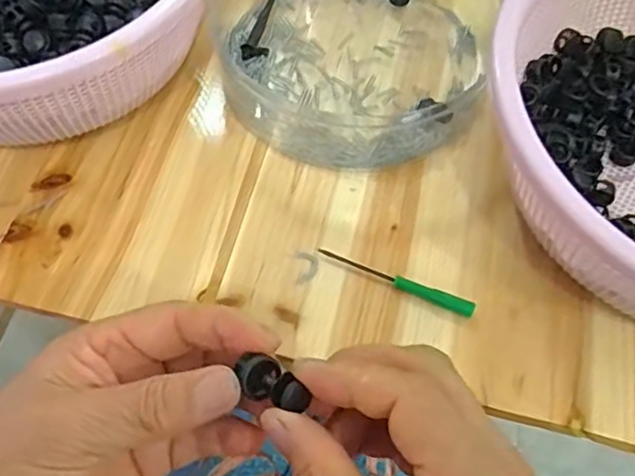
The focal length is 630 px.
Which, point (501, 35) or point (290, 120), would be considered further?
point (290, 120)

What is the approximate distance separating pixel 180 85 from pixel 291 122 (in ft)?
0.290

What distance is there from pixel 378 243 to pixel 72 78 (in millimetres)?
200

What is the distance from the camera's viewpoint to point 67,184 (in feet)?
1.355

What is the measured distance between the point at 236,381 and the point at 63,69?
7.88 inches

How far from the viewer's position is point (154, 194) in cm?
41.2

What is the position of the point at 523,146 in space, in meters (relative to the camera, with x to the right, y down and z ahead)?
(0.105, -0.047, 0.318)

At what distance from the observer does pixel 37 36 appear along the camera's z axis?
391 millimetres

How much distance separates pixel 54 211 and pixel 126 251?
5.8 cm

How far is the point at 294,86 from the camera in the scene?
1.482 ft

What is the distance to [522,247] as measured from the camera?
0.394m

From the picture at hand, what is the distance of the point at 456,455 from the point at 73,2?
35.5 centimetres

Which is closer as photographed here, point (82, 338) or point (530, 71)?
point (82, 338)

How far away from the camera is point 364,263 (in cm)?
38.8

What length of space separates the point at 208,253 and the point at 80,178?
105mm

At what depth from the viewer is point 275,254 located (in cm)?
39.0

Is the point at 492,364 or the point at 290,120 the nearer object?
the point at 492,364

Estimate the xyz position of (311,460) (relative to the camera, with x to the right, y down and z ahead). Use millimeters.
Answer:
(-2, 74, 208)

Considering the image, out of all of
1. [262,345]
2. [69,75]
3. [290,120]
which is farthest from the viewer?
[290,120]

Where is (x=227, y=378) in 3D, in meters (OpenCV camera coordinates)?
(-0.032, 0.050, 0.225)

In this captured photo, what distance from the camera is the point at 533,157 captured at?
0.317m

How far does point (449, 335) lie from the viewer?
367mm

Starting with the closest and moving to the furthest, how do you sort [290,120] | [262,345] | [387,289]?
[262,345], [387,289], [290,120]
